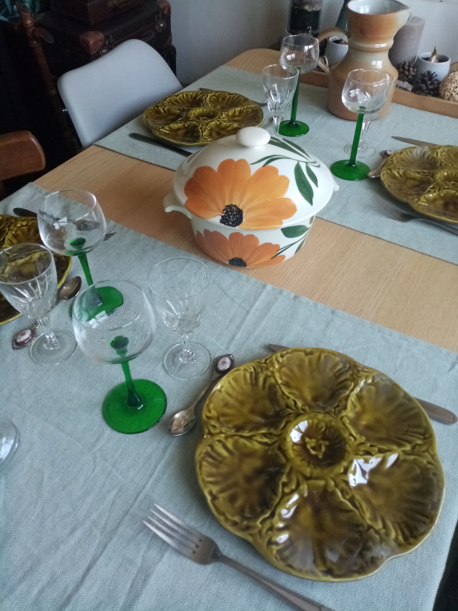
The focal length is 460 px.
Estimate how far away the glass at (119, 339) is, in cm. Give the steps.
Opposite edges: (97, 282), (149, 429)
True size across the line of sight: about 15.9 cm
Size in the image = sqrt((149 - 97)^2 + (429 - 282)^2) = 156 px
Depth = focal length * true size / size in the image = 460 * 15.9 / 156 = 46.9 cm
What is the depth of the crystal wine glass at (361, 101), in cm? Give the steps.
Opposite edges: (371, 68), (345, 179)
True size across the line of sight: about 20.0 cm
Size in the image = sqrt((371 - 345)^2 + (179 - 68)^2) = 114 px
Depth = focal length * true size / size in the image = 460 * 20.0 / 114 = 80.7 cm
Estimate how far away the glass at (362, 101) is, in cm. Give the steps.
Opposite edges: (371, 69), (344, 179)
True size across the line of sight: about 20.0 cm
Size in the image = sqrt((371 - 344)^2 + (179 - 69)^2) = 113 px
Depth = focal length * true size / size in the image = 460 * 20.0 / 113 = 81.4 cm
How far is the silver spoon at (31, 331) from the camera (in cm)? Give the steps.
Opposite edges: (81, 278), (13, 348)
True size across the line of sight: about 13.1 cm
Size in the image = sqrt((81 - 13)^2 + (348 - 278)^2) = 98 px
Depth = focal length * true size / size in the image = 460 * 13.1 / 98 = 61.5 cm
